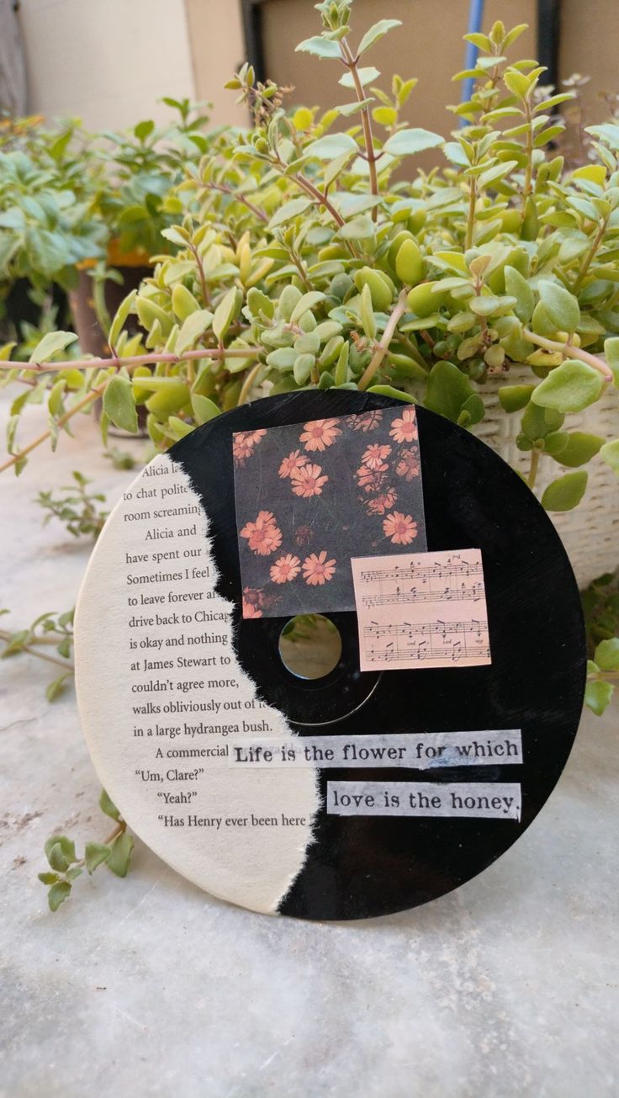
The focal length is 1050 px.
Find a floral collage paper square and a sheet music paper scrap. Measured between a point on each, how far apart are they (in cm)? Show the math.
Floral collage paper square: pixel (323, 507), depth ≈ 24.3 cm
Sheet music paper scrap: pixel (421, 611), depth ≈ 23.7 cm
Difference in the image plane ≈ 3.2 cm
Depth difference = 24.3 − 23.7 = 0.6 cm
Distance = √(difference in the image plane² + depth difference²) = √(3.2² + 0.6²) = 3.3 cm
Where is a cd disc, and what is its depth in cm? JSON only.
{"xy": [277, 724], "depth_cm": 24.6}
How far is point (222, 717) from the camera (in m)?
0.249
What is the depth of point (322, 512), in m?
0.243
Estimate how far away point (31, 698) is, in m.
0.343
